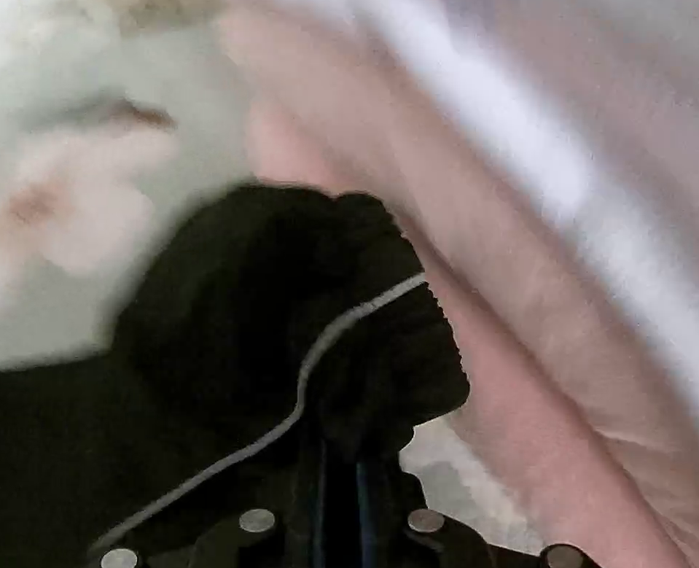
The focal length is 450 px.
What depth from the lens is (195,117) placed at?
0.394 metres

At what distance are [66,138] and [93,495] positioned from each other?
0.404m

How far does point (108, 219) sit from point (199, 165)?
0.280 feet

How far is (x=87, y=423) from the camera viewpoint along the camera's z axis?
0.540 ft

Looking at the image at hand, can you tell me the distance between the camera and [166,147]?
0.364m

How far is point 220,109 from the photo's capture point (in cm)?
40.1

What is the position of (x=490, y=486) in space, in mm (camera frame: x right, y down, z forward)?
(65, 91, 183)

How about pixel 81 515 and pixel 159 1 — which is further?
pixel 159 1

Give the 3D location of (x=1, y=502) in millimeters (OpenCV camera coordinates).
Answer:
(-156, 93, 137)

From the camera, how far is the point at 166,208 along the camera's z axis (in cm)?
31.1

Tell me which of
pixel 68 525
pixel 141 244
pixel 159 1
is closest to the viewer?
pixel 68 525

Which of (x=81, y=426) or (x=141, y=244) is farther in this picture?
(x=141, y=244)

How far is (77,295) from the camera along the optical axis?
263 mm

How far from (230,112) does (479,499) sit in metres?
0.378

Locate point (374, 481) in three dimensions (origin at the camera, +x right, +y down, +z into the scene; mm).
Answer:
(5, 40, 85)

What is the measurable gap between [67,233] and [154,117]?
163 millimetres

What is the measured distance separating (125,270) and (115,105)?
274 mm

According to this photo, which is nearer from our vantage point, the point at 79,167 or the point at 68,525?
the point at 68,525

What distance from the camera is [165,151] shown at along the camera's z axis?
36.1 centimetres

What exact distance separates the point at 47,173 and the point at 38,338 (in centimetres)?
20.6

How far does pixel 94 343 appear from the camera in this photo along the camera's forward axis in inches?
9.39

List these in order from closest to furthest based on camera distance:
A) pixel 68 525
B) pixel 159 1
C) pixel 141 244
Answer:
1. pixel 68 525
2. pixel 141 244
3. pixel 159 1

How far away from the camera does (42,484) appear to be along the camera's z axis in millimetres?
146
